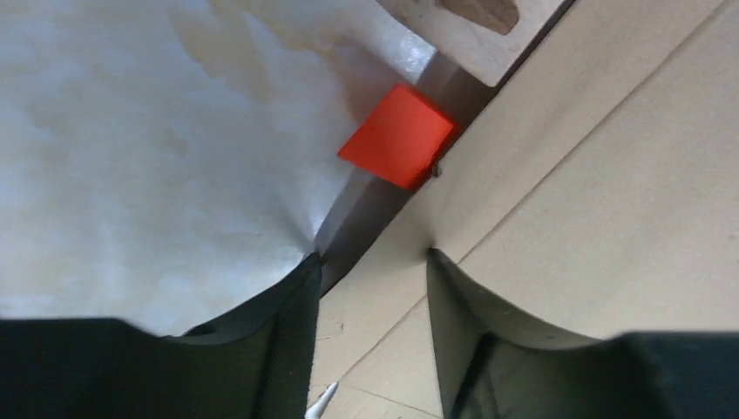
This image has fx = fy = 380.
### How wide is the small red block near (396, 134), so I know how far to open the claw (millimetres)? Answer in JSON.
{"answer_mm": 28}

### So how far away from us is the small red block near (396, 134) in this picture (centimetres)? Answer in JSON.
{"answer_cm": 11.6}

